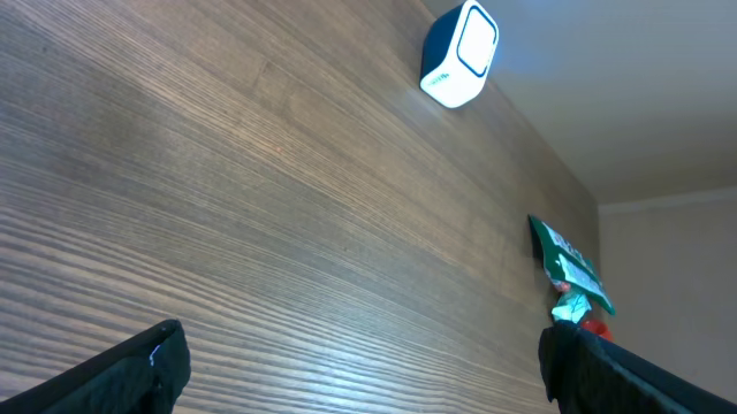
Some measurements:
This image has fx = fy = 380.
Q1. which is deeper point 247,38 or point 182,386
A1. point 247,38

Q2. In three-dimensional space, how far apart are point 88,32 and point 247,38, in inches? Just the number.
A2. 5.3

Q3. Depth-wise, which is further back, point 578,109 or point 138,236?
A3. point 578,109

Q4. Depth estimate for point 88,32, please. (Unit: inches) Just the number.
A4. 11.1

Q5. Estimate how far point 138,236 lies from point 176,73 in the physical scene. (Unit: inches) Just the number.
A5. 5.7

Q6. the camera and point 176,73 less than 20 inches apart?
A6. yes

